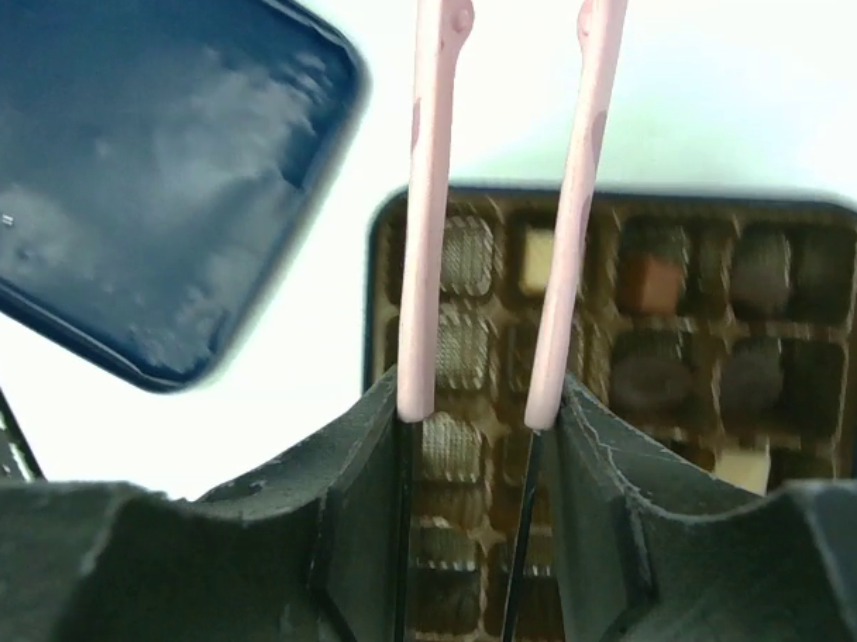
If the blue lid located at column 124, row 96 were pushed straight away from the chocolate located at column 651, row 380, which way would it move from the camera's view, right or left?
Answer: left
If we want the blue lid located at column 124, row 96 and the chocolate located at column 651, row 380 less likely to touch, which way should the blue lid located at column 124, row 96 be nudged sideways in the picture, right or left?
Answer: left
